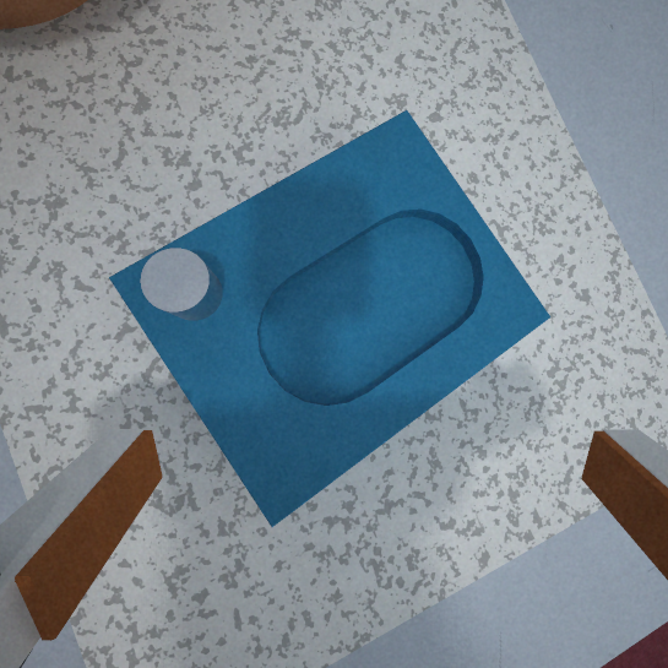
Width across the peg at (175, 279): 2 centimeters
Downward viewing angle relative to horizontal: 82°
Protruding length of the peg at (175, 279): 2 centimeters
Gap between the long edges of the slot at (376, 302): 5 centimeters
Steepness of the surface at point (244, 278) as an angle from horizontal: 0°
